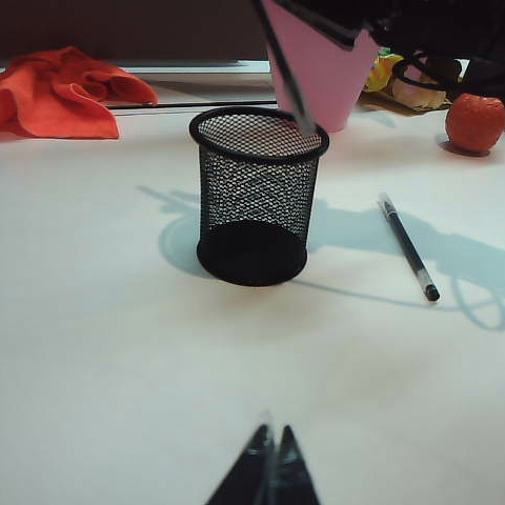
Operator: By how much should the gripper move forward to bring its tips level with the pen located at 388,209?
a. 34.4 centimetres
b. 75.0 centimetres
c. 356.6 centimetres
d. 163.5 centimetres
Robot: a. 34.4 centimetres
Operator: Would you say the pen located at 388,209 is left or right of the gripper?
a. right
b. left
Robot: a. right
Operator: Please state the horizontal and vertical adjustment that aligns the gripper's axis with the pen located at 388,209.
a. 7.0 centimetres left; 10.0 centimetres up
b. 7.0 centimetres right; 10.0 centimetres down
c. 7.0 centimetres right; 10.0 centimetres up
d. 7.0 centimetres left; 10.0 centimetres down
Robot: b. 7.0 centimetres right; 10.0 centimetres down
